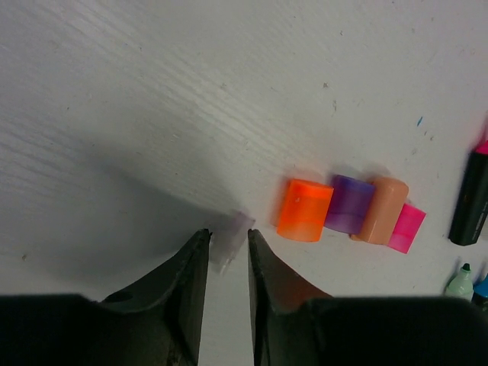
Can I get the width of the cap @ (307, 198)?

2.4 centimetres.

Give an estimate of the distance between the cap @ (307, 198) and the pastel highlighter @ (392, 191).

5.5 centimetres.

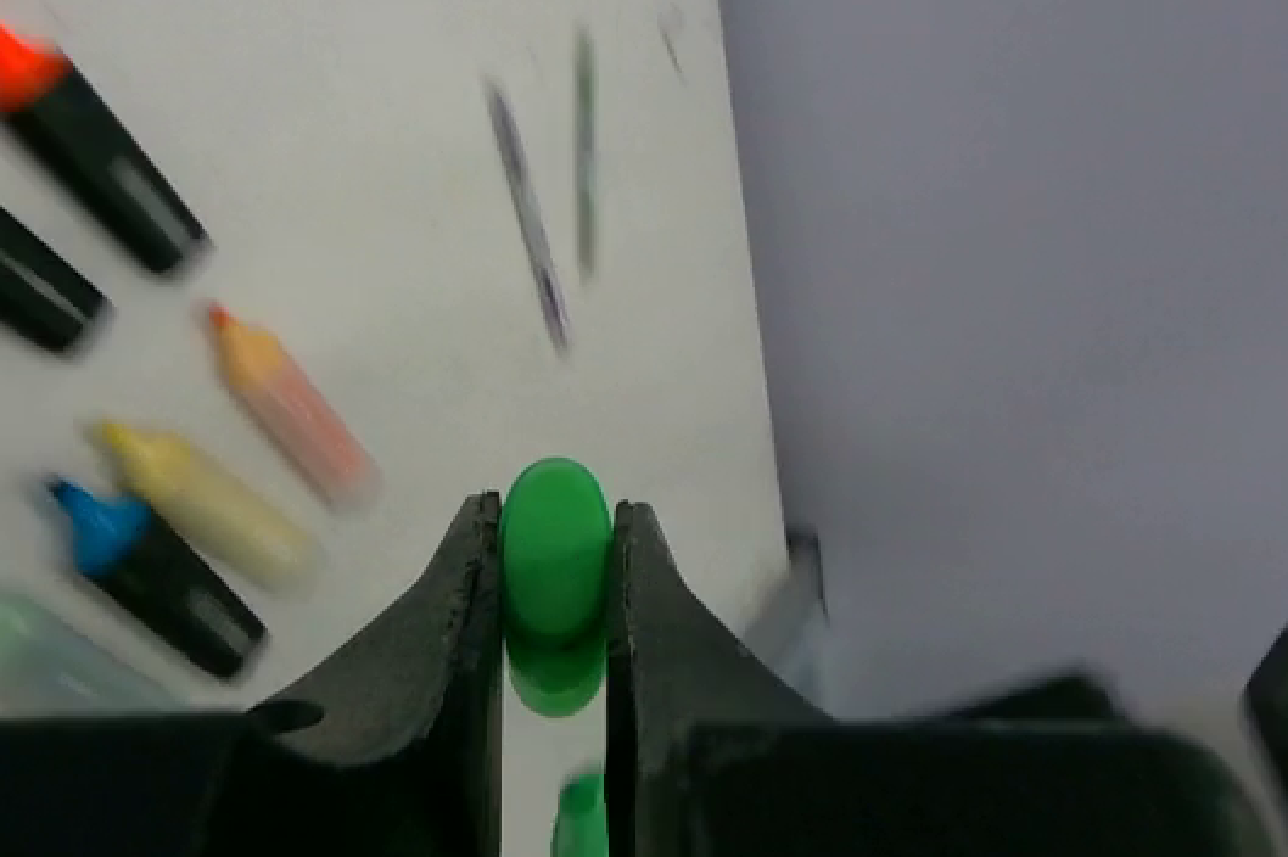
Can I get the width of the pastel highlighter @ (259, 368)?

2.3 centimetres.

Give an estimate of the distance between the thin grey pen @ (507, 137) and the pastel highlighter @ (259, 368).

19.9 centimetres.

